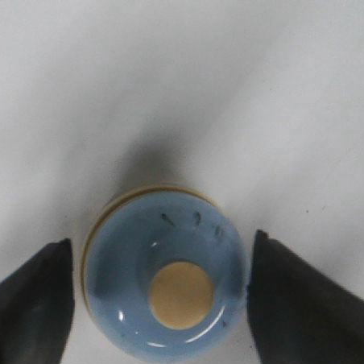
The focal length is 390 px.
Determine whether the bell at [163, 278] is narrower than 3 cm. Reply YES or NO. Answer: NO
